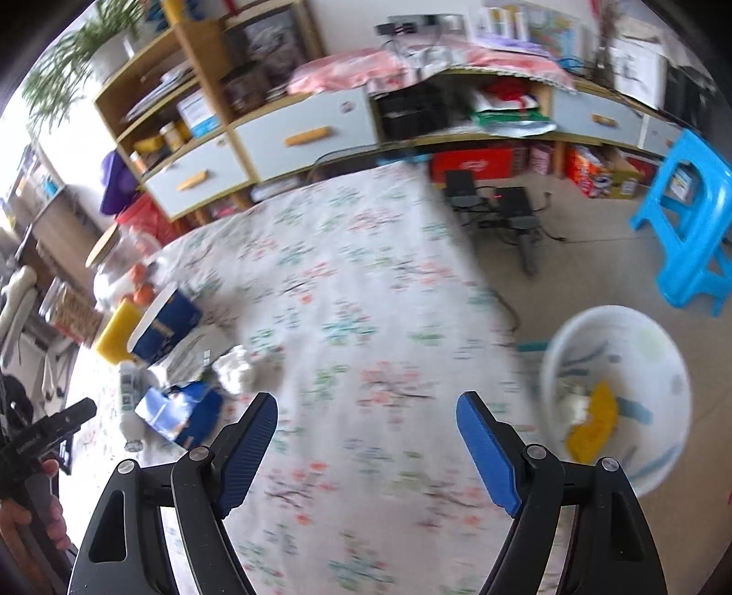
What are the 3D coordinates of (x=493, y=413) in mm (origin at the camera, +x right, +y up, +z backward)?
(90, -65, -180)

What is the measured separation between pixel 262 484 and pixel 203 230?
1.322 ft

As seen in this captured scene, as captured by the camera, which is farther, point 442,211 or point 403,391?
point 442,211

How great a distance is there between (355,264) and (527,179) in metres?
0.888

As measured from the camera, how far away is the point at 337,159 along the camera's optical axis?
2.313 ft

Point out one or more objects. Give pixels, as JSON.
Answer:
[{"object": "bin", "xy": [615, 402]}]

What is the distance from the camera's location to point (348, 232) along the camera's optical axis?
1.026ft

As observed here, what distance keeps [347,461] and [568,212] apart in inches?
36.70

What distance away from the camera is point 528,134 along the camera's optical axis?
1.888ft

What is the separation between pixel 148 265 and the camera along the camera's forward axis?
0.372 m

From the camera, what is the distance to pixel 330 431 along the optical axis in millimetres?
201

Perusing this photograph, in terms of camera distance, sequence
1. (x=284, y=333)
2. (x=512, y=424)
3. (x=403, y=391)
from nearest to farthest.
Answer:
(x=512, y=424) → (x=403, y=391) → (x=284, y=333)

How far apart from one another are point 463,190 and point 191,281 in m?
0.639

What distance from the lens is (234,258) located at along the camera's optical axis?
1.125 ft

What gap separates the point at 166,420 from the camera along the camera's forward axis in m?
0.206

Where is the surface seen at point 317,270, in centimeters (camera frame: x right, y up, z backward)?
(-5.3, 5.5, -29.2)

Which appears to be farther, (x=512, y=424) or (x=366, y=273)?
(x=366, y=273)

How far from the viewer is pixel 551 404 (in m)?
0.185
